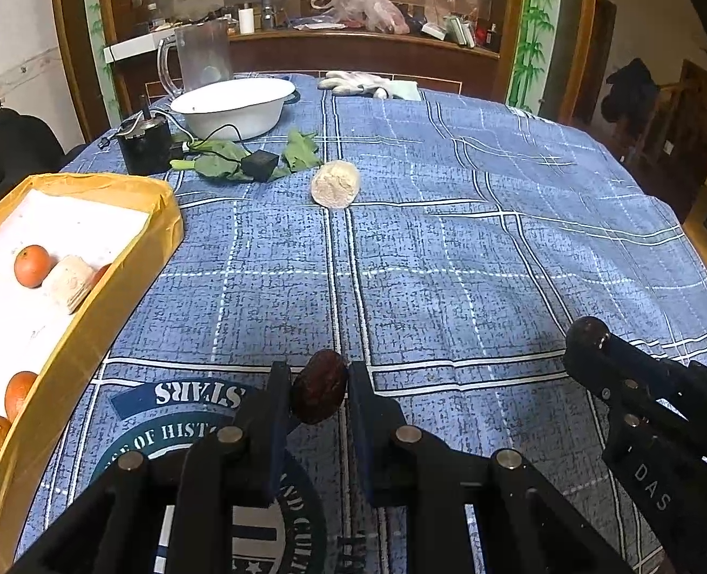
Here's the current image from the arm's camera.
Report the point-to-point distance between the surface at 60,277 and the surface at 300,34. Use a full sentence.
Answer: The actual distance between the surface at 60,277 and the surface at 300,34 is close to 81.8 cm.
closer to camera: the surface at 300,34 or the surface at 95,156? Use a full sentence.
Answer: Of the surface at 300,34 and the surface at 95,156, the shallower in depth is the surface at 95,156.
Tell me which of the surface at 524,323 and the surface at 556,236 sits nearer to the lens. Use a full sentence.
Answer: From the camera's viewpoint, the closer of the surface at 524,323 and the surface at 556,236 is the surface at 524,323.
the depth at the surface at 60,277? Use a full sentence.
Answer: The distance between the lens and the surface at 60,277 is 15.5 cm.
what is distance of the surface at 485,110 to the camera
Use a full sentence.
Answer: Looking through the camera, the surface at 485,110 is about 47.6 cm away.
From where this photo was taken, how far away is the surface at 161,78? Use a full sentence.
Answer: The surface at 161,78 appears at a camera distance of 37.6 cm.
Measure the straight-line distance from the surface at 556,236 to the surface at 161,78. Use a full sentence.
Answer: distance from the surface at 556,236 to the surface at 161,78 is roughly 56.2 cm
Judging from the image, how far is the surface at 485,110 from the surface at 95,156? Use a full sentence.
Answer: The direct distance between the surface at 485,110 and the surface at 95,156 works out to 59.7 cm.
